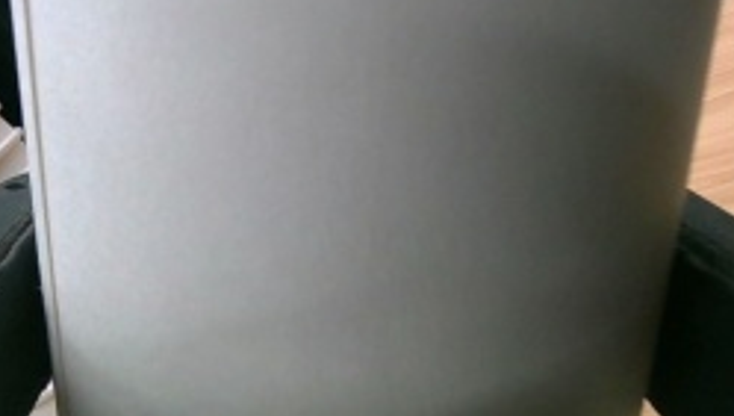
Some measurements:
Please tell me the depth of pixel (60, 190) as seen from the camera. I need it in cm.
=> Around 5.9 centimetres
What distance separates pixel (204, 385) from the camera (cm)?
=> Around 6.2 centimetres
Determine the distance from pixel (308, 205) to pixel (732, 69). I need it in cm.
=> Around 39.4 centimetres
